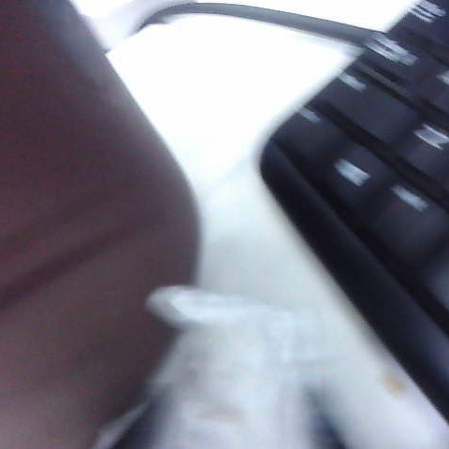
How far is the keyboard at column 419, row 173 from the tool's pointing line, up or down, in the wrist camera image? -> That's 1.2 inches up, gripper frame.
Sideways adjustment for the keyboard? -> It comes to 1.9 inches right.
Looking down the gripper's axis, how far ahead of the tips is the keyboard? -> Something like 2.0 inches.
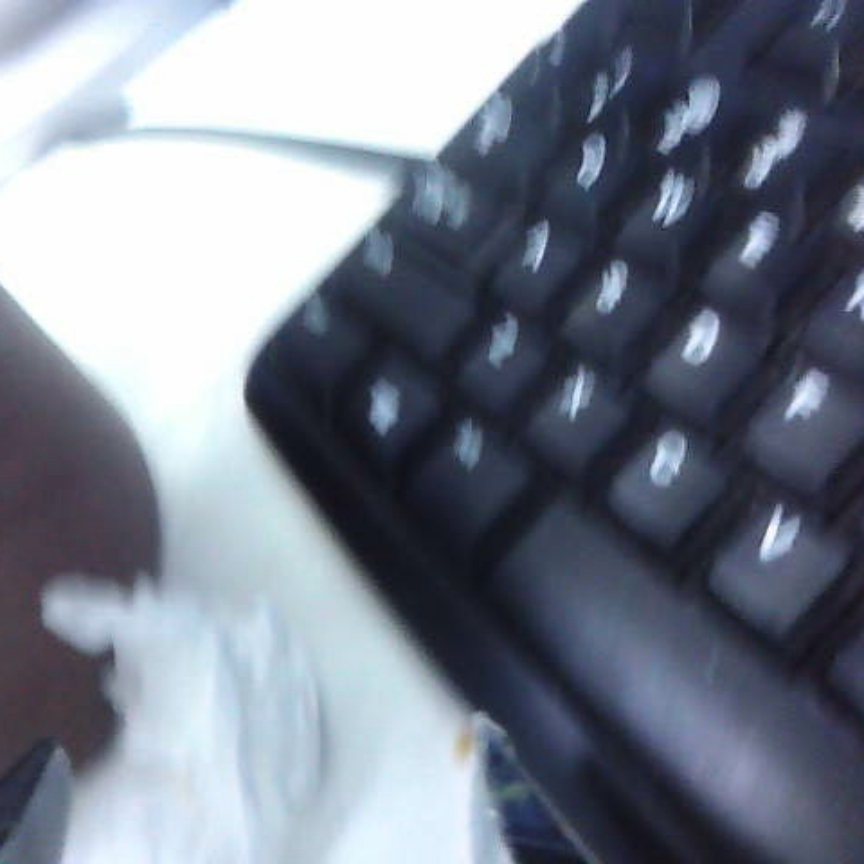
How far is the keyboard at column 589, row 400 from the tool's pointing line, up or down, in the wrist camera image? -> That's 0.5 inches up, gripper frame.
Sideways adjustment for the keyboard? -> It comes to 1.9 inches right.
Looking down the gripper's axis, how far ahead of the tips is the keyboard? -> Something like 2.4 inches.
